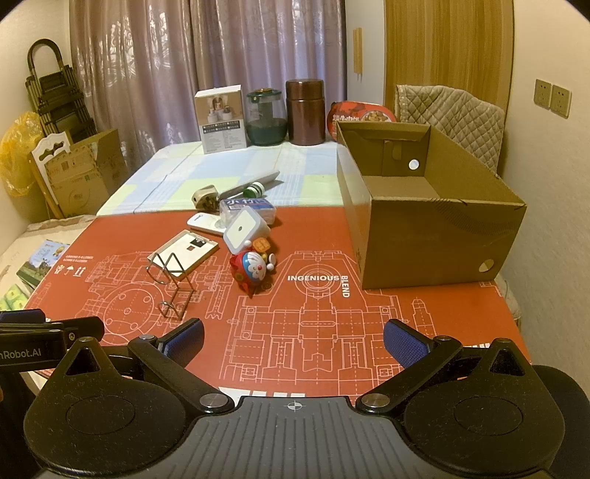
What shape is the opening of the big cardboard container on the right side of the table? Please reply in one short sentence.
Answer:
The opening is rectangular.
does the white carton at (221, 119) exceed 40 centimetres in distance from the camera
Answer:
Yes.
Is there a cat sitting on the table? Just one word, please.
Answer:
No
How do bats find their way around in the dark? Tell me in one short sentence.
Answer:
Many bats make high-pitched sounds and listen for the echoes.
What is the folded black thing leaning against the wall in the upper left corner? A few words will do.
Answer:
A folded step ladder
